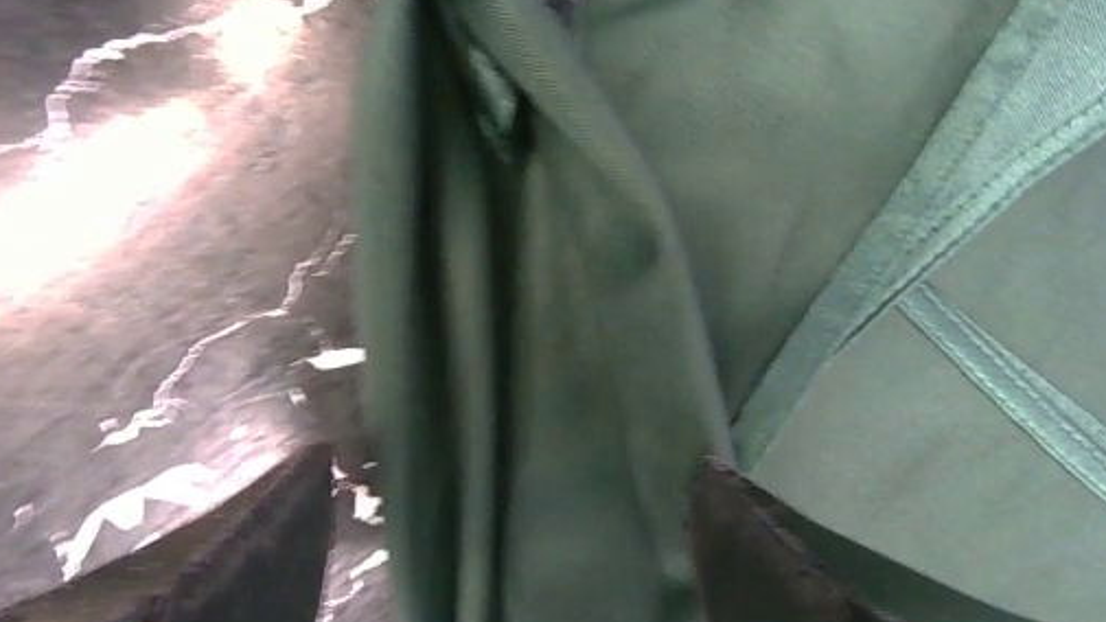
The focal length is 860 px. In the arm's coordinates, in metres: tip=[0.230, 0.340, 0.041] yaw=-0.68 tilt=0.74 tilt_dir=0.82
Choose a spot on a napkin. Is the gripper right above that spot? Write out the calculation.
Napkin: pixel (526, 401)
Where the gripper would land: (496, 443)
Error right in the picture ≈ 0.007 m
Error up in the picture ≈ 0.008 m
Picture right, in the arm's axes = (cos(yaw), sin(yaw)) = (cos(-0.68), sin(-0.68)) = (0.778, -0.629)
Picture up, in the arm's axes = (-sin(yaw), cos(yaw)) = (0.629, 0.778)
Move = error right × picture right + error up × picture up = 0.007 × (0.778, -0.629) + 0.008 × (0.629, 0.778) = (0.010, 0.002) m
New position = tip + move = (0.230, 0.340) + (0.010, 0.002) = (0.240, 0.342) m
Length of the move = √(0.010² + 0.002²) = 0.010 m
Lined up (within 0.02 m)? 0.010 < 0.02, so yes
